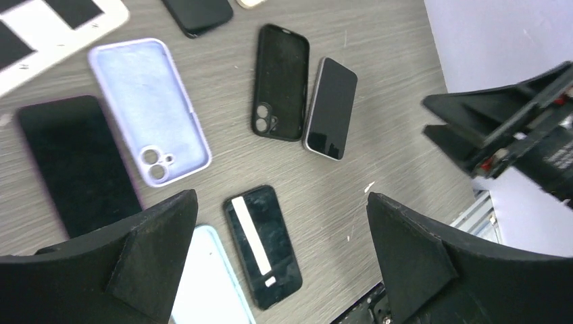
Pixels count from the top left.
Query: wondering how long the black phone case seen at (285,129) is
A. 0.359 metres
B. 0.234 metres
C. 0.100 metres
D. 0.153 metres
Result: D. 0.153 metres
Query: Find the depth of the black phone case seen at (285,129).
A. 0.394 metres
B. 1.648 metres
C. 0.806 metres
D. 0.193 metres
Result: A. 0.394 metres
